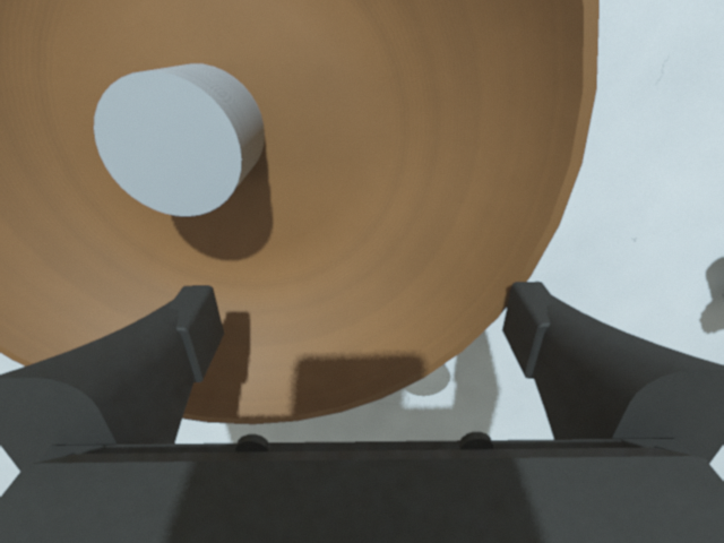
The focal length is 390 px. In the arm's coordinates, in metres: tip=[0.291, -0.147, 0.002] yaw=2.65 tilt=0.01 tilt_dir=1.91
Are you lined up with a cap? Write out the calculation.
Cap: at (179, 137)
Where the gripper would land: (361, 256)
Gap right in the picture ≈ -0.043 m
Gap up in the picture ≈ 0.047 m
Picture right, in the arm's axes = (cos(yaw), sin(yaw)) = (cos(2.65), sin(2.65)) = (-0.882, 0.472)
Picture up, in the arm's axes = (-sin(yaw), cos(yaw)) = (-0.472, -0.882)
Move = gap right · picture right + gap up · picture up = -0.043 · (-0.882, 0.472) + 0.047 · (-0.472, -0.882) = (0.016, -0.062) m
New position = tip + move = (0.291, -0.147) + (0.016, -0.062) = (0.307, -0.209) m
Length of the move = √(0.016² + (-0.062)²) = 0.064 m
Lined up (within 0.02 m)? 0.064 ≥ 0.02, so no
